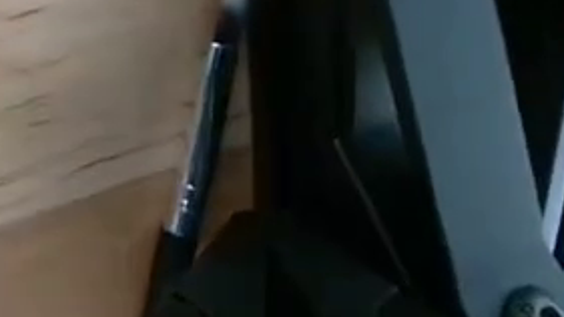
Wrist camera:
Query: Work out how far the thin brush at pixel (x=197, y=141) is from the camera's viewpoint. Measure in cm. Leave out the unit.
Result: 10.7
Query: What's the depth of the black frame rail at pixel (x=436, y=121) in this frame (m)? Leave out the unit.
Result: 0.079
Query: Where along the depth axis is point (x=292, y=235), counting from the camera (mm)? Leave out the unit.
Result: 94
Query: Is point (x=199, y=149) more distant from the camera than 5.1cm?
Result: yes
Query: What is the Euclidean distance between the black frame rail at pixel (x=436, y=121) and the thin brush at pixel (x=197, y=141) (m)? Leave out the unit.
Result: 0.042
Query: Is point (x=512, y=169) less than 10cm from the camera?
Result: yes
